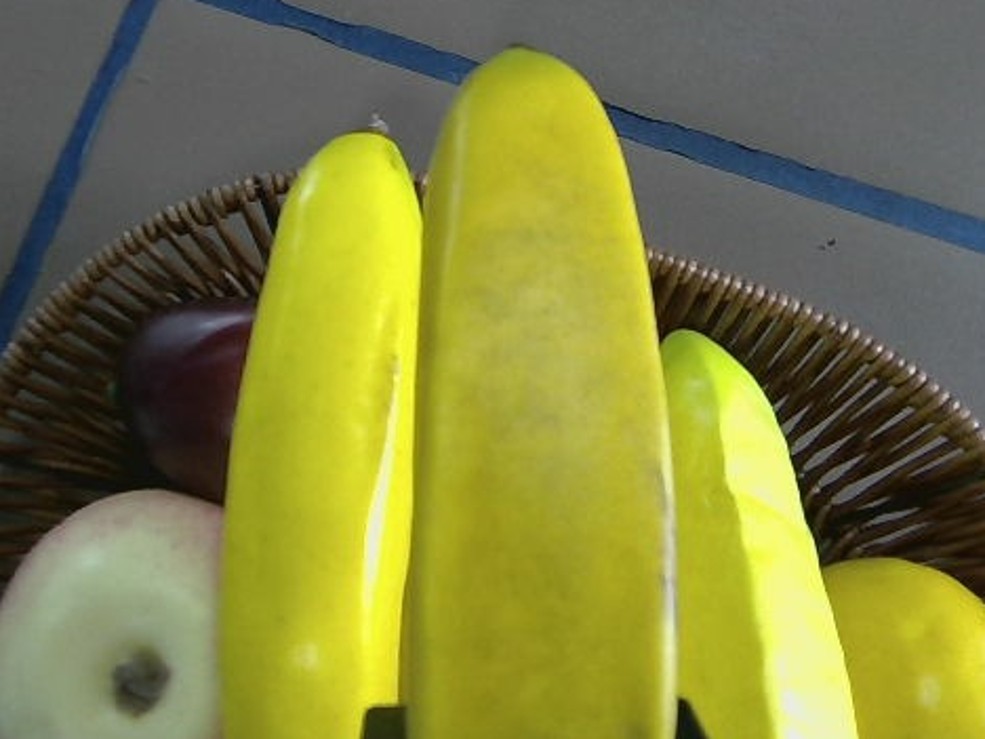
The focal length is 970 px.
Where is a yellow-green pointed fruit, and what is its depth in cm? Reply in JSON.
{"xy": [541, 632], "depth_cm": 11.3}
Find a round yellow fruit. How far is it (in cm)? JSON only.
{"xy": [933, 660], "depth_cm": 21.6}
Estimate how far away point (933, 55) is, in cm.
31.1
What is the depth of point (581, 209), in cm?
13.7
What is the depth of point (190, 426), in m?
0.252
